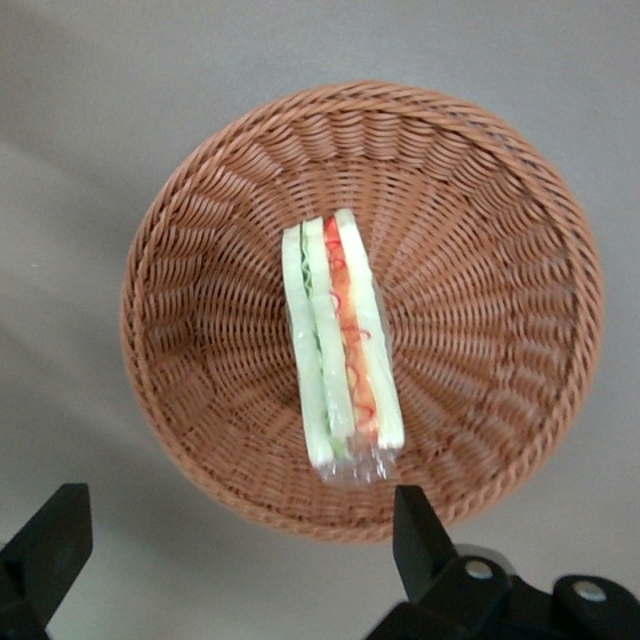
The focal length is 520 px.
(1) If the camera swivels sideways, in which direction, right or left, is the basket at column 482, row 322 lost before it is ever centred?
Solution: left
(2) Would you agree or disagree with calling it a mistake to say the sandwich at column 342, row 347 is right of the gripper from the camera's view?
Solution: disagree
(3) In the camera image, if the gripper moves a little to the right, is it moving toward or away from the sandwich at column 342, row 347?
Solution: toward
